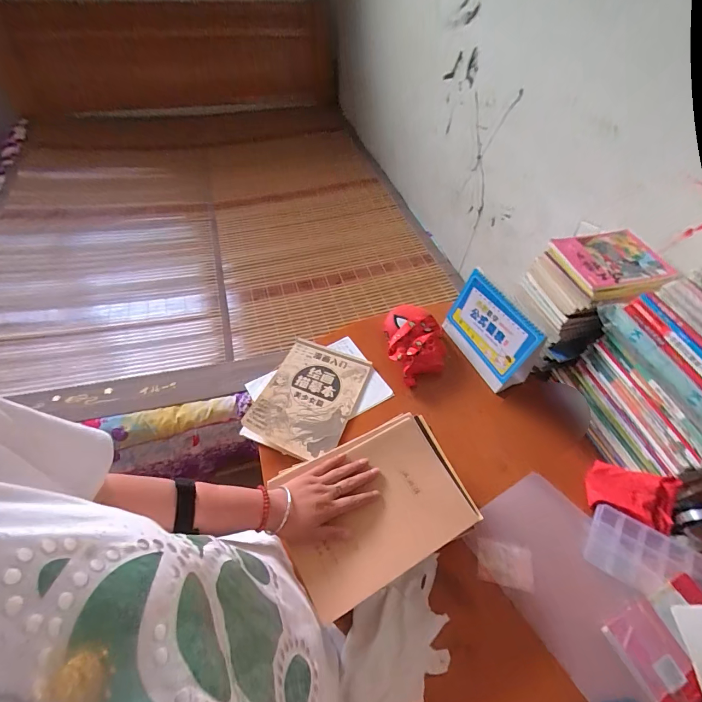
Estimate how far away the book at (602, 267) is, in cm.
69.9
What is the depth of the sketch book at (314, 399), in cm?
75.9
